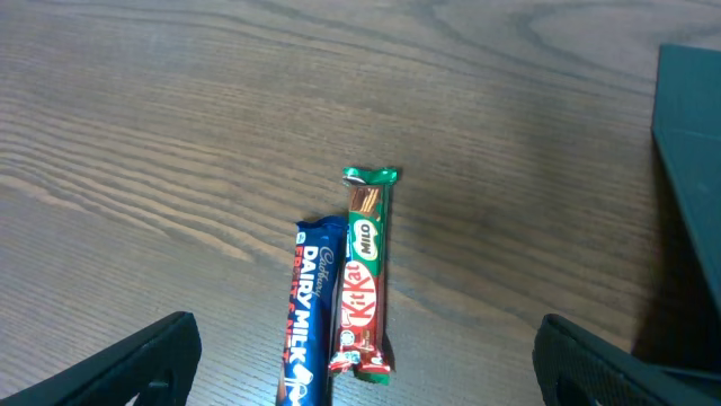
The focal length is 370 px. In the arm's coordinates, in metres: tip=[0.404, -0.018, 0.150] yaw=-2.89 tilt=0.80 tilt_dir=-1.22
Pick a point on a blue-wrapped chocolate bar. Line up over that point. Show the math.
Blue-wrapped chocolate bar: pixel (321, 235)
Spot straight below the gripper: (384, 332)
Offset right in the image: about -0.041 m
Offset up in the image: about 0.062 m
Image right, in the arm's axes = (cos(yaw), sin(yaw)) = (cos(-2.89), sin(-2.89)) = (-0.969, -0.249)
Image up, in the arm's axes = (-sin(yaw), cos(yaw)) = (0.249, -0.969)
Move = offset right * image right + offset up * image up = -0.041 * (-0.969, -0.249) + 0.062 * (0.249, -0.969) = (0.055, -0.050) m
Goal = tip + move = (0.404, -0.018) + (0.055, -0.050) = (0.459, -0.068) m
Distance to move = sqrt(0.055^2 + (-0.050)^2) = 0.074 m
Lined up to begin with (within 0.02 m)? 0.074 >= 0.02, so no
